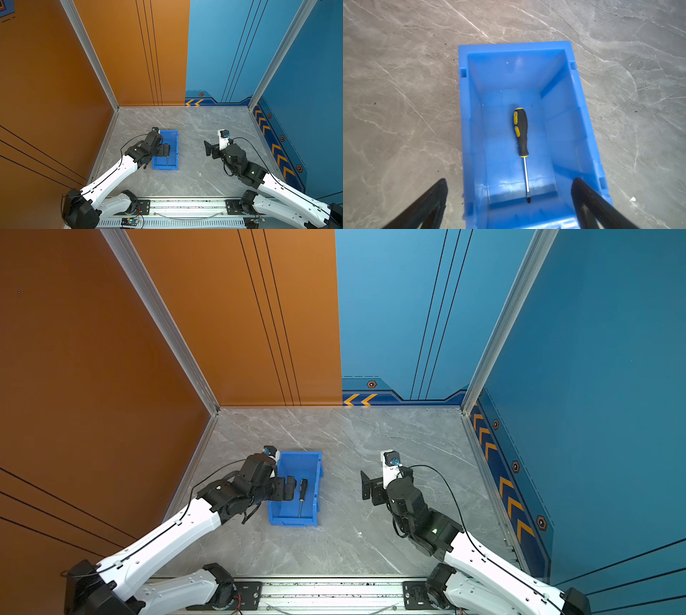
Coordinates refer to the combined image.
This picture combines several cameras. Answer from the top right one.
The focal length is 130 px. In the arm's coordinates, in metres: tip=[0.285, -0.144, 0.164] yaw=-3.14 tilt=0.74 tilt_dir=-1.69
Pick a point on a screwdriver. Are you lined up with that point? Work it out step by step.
Screwdriver: pixel (521, 130)
Going straight down, the gripper lands at: (501, 165)
Offset right in the picture: about 0.033 m
Offset up in the picture: about 0.056 m
Picture right, in the arm's axes = (cos(yaw), sin(yaw)) = (cos(-3.14), sin(-3.14)) = (-1.000, -0.002)
Picture up, in the arm's axes = (-sin(yaw), cos(yaw)) = (0.002, -1.000)
Move = offset right * picture right + offset up * picture up = 0.033 * (-1.000, -0.002) + 0.056 * (0.002, -1.000) = (-0.033, -0.056) m
Goal = tip + move = (0.285, -0.144) + (-0.033, -0.056) = (0.252, -0.200) m
Distance to move = sqrt((-0.033)^2 + (-0.056)^2) = 0.065 m
Lined up (within 0.02 m)? 0.065 >= 0.02, so no
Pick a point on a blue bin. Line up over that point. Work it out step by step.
Blue bin: pixel (573, 65)
Going straight down, the gripper lands at: (501, 165)
Offset right in the picture: about 0.090 m
Offset up in the picture: about 0.127 m
Picture right, in the arm's axes = (cos(yaw), sin(yaw)) = (cos(-3.14), sin(-3.14)) = (-1.000, -0.002)
Picture up, in the arm's axes = (-sin(yaw), cos(yaw)) = (0.002, -1.000)
Move = offset right * picture right + offset up * picture up = 0.090 * (-1.000, -0.002) + 0.127 * (0.002, -1.000) = (-0.090, -0.127) m
Goal = tip + move = (0.285, -0.144) + (-0.090, -0.127) = (0.195, -0.271) m
Distance to move = sqrt((-0.090)^2 + (-0.127)^2) = 0.156 m
Already lined up (within 0.02 m)? 0.156 >= 0.02, so no
